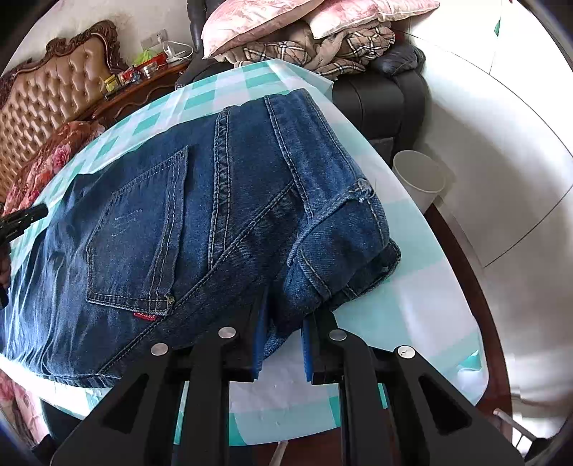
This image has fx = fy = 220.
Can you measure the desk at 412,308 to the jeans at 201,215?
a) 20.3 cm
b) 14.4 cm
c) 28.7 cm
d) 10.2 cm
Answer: b)
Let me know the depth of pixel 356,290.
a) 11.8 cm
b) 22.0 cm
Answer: a)
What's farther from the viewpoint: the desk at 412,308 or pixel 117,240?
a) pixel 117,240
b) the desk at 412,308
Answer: a)
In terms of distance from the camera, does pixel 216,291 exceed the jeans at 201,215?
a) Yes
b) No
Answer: b)
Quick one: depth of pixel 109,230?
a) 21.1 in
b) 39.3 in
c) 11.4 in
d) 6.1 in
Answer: d)
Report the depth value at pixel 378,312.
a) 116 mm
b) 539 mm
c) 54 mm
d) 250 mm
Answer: a)
